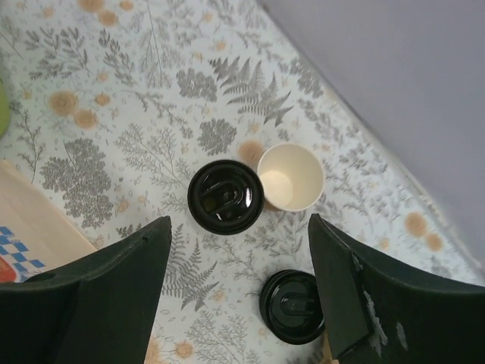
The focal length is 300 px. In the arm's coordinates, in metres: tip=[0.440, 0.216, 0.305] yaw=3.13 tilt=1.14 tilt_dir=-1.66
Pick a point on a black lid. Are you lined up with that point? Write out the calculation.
Black lid: at (226, 195)
Spot straight below the gripper: (210, 250)
Offset right in the picture ~ 0.011 m
Offset up in the picture ~ 0.056 m
Picture right, in the arm's axes = (cos(yaw), sin(yaw)) = (cos(3.13), sin(3.13)) = (-1.000, 0.012)
Picture up, in the arm's axes = (-sin(yaw), cos(yaw)) = (-0.012, -1.000)
Move = offset right * picture right + offset up * picture up = 0.011 * (-1.000, 0.012) + 0.056 * (-0.012, -1.000) = (-0.012, -0.056) m
New position = tip + move = (0.440, 0.216) + (-0.012, -0.056) = (0.428, 0.160) m
Distance to move = sqrt((-0.012)**2 + (-0.056)**2) = 0.057 m
Lined up (within 0.02 m)? 0.057 >= 0.02, so no
